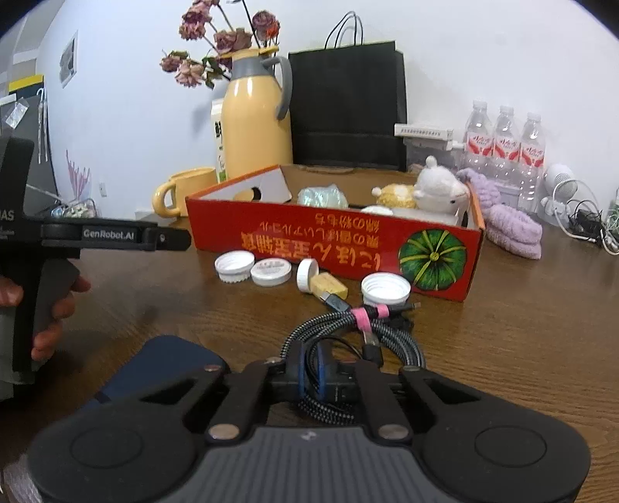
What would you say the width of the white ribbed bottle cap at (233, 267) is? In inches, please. 1.5 inches.
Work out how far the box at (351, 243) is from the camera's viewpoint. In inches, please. 10.1 inches.
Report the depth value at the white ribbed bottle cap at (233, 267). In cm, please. 28.0 centimeters.
